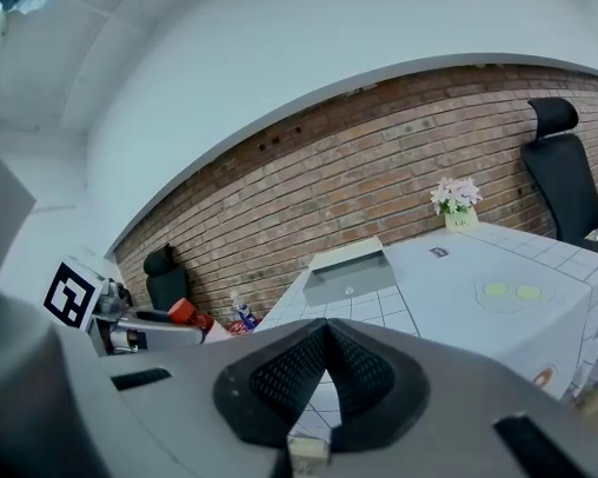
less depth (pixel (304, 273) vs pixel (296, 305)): pixel (296, 305)
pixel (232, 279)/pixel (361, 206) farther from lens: pixel (232, 279)
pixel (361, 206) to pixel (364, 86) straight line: 54 centimeters
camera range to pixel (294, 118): 73 centimeters
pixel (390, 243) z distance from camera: 70 centimeters
